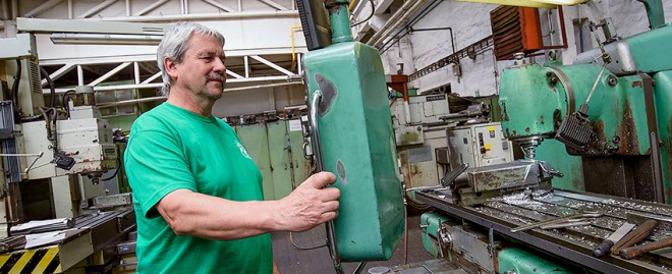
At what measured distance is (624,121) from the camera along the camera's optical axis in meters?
1.38

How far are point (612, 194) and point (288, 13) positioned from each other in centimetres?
446

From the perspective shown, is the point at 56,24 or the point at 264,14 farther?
the point at 264,14

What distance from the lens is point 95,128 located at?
7.56 ft

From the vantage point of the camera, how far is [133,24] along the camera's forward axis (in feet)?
7.50

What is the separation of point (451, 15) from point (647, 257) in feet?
13.9

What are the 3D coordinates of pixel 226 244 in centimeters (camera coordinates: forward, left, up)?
(91, 25, -25)

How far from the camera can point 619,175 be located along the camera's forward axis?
146 centimetres

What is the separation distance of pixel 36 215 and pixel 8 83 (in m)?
0.94

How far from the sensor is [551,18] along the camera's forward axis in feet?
9.63

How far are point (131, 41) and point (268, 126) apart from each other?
9.45 feet

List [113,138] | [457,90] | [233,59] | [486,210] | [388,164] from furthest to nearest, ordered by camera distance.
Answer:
[233,59] → [457,90] → [113,138] → [486,210] → [388,164]

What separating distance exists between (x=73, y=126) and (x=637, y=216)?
2619 mm

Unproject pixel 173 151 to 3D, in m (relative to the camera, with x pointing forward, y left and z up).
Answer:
(0.81, 0.34, -0.03)

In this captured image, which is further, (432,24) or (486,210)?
(432,24)

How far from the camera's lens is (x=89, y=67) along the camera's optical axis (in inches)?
219

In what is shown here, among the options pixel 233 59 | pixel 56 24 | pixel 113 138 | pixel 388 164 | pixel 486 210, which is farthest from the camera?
pixel 233 59

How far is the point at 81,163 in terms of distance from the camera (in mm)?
2271

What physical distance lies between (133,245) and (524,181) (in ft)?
7.48

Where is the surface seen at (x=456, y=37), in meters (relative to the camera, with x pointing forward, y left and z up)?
(4.56, -1.40, 1.16)

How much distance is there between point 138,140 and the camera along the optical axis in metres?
0.82

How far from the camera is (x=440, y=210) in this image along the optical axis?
5.58ft

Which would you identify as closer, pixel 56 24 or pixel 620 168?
pixel 620 168
